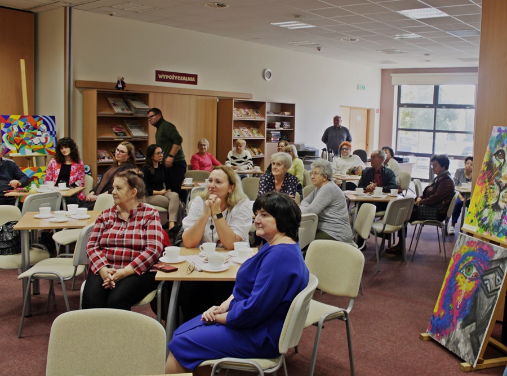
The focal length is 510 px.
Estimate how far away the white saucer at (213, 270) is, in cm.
305.1
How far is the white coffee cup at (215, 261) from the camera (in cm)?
305.9
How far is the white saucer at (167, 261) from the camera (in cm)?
322.9
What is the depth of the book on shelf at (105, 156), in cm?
827.3
